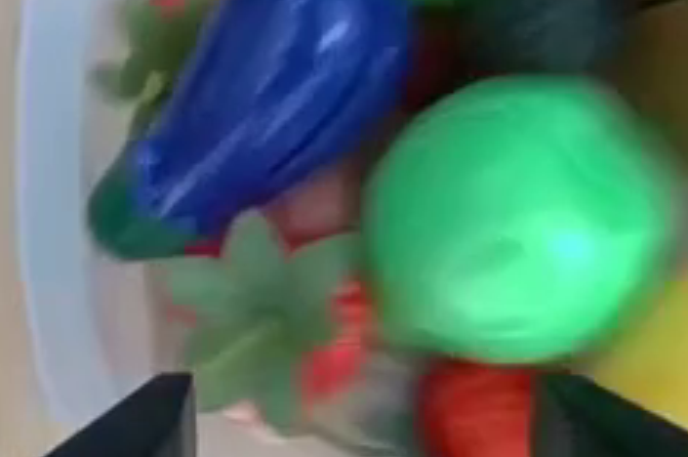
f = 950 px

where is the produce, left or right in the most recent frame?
right

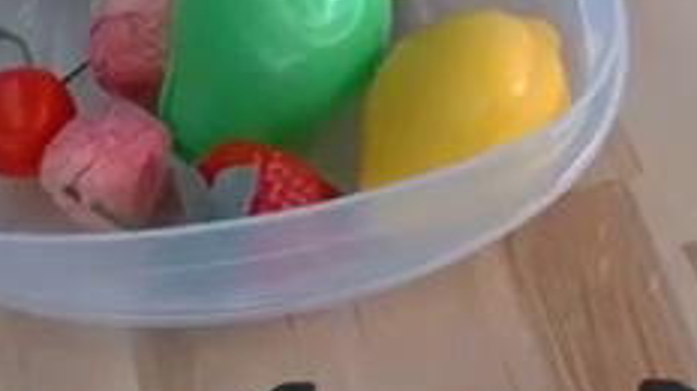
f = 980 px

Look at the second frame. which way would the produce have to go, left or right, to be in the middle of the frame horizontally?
left

